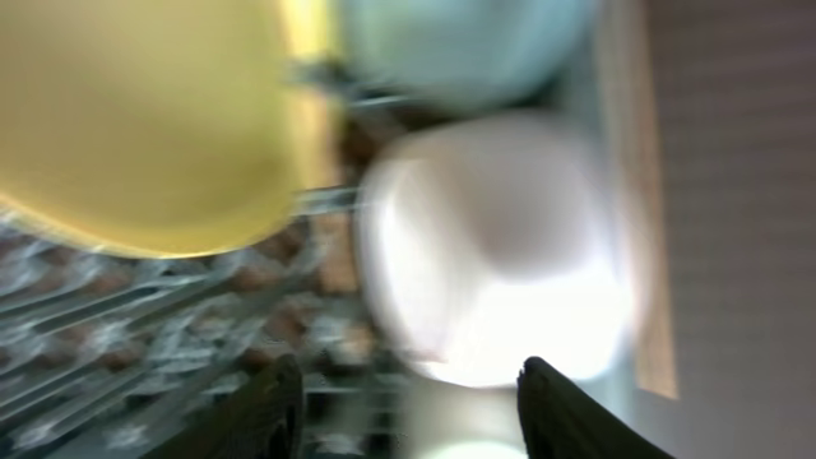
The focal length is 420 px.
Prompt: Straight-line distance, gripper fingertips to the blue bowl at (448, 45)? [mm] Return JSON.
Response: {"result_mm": 191}

